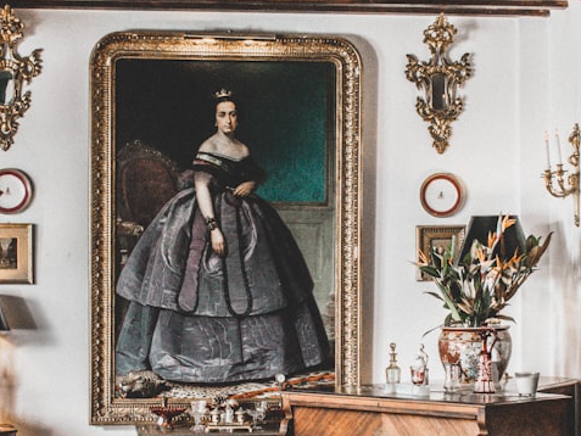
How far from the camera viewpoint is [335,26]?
8.18m

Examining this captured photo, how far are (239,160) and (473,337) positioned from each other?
215cm

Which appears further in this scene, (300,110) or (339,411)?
(300,110)

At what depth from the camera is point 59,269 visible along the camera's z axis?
791 cm

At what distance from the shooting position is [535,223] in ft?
26.5

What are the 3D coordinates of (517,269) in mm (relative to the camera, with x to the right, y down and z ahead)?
(1293, 294, 7103)

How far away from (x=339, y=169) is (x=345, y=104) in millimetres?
427

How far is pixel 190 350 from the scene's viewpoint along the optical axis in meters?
7.87

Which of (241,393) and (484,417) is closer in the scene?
(484,417)

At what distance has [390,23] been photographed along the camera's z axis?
322 inches

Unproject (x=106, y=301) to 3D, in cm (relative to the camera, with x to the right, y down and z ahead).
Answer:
(-114, 52, 786)

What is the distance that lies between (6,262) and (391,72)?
2724 millimetres

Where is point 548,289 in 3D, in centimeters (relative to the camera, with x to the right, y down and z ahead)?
(165, 45, 795)

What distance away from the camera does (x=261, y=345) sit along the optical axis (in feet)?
26.0

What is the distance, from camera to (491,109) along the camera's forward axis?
26.9ft

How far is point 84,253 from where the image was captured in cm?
792

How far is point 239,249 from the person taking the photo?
7936 mm

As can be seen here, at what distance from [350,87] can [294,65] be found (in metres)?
0.39

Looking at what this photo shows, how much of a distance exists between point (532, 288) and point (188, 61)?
2643 mm

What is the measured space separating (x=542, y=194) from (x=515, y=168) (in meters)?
0.32

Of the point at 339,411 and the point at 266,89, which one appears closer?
the point at 339,411
